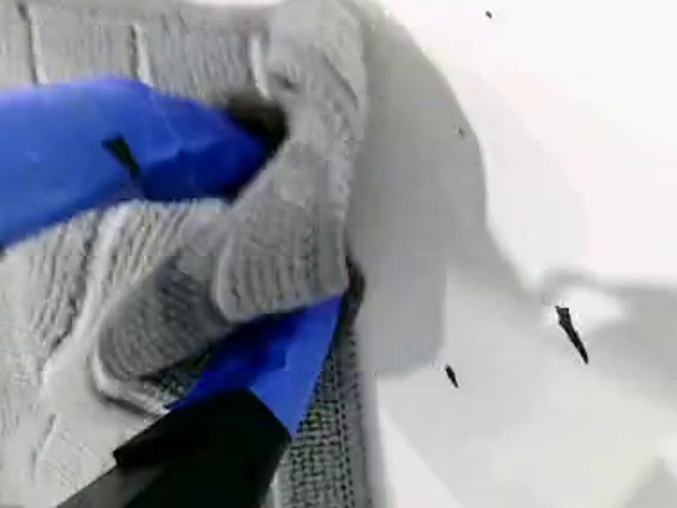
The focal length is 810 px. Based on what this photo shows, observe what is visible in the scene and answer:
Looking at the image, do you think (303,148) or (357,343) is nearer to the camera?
(303,148)

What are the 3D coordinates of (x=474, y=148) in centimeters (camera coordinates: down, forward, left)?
(-1.6, 12.3, -2.1)

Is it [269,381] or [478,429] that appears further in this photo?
[478,429]

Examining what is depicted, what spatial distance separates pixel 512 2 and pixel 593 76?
0.051ft

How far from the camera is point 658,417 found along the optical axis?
0.406 feet

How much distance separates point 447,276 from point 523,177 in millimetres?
21

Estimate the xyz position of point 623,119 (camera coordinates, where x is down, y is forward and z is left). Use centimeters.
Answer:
(-1.9, 11.1, -4.0)

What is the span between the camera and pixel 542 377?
131mm

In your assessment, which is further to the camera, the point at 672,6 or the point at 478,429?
the point at 478,429

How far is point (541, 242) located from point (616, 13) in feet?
0.12

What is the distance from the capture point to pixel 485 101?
0.12 meters

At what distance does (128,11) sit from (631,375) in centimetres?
10.1

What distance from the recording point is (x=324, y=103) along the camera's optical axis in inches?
4.52

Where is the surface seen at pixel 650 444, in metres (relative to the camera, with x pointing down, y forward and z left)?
(0.029, 0.126, -0.048)

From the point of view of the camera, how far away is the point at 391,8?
0.12m

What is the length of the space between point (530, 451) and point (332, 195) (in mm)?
57

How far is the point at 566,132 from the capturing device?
115 millimetres

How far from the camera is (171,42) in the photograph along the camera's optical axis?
0.442ft

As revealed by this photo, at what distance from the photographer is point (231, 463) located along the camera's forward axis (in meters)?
0.10

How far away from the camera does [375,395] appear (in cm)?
14.7
